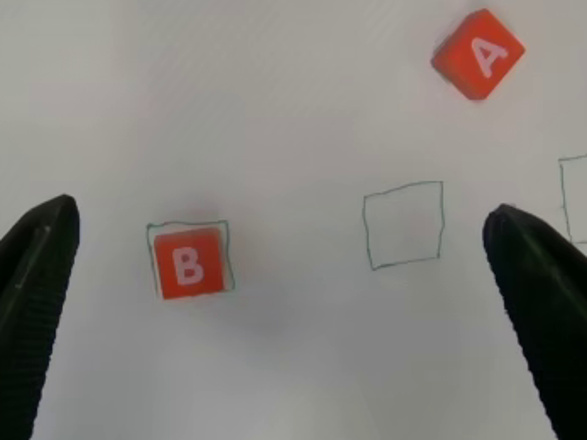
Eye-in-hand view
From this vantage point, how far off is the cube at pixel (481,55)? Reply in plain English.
The cube at pixel (481,55) sits about 26.7 cm away.
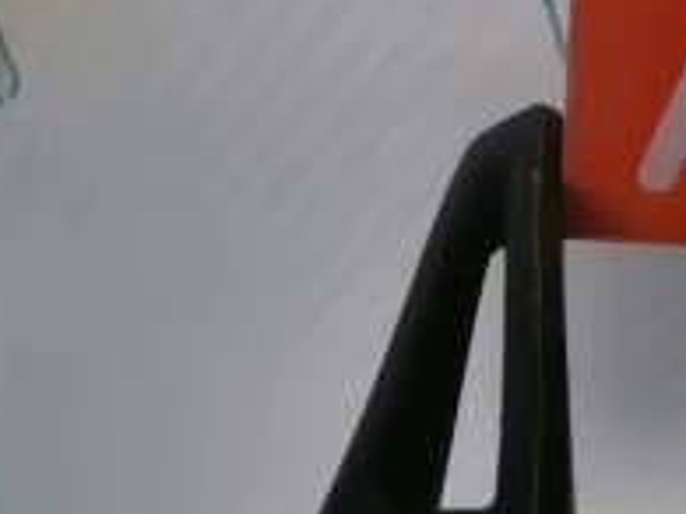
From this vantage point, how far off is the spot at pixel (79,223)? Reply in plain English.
The spot at pixel (79,223) sits about 17.1 cm away.
